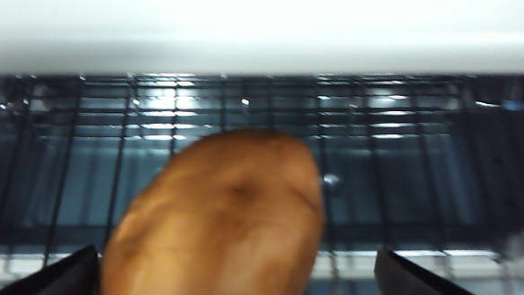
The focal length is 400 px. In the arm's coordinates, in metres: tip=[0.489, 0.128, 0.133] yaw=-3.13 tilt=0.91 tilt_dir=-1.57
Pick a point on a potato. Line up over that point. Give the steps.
Potato: at (220, 252)
Spot straight below the gripper: (244, 256)
Gap right in the picture ≈ -0.006 m
Gap up in the picture ≈ -0.011 m
Picture right, in the arm's axes = (cos(yaw), sin(yaw)) = (cos(-3.13), sin(-3.13)) = (-1.000, -0.012)
Picture up, in the arm's axes = (-sin(yaw), cos(yaw)) = (0.012, -1.000)
Move = gap right · picture right + gap up · picture up = -0.006 · (-1.000, -0.012) + (-0.011) · (0.012, -1.000) = (0.006, 0.011) m
Goal = tip + move = (0.489, 0.128) + (0.006, 0.011) = (0.495, 0.139) m
Distance to move = √(0.006² + 0.011²) = 0.013 m
Lined up already (within 0.02 m)? 0.013 < 0.02, so yes
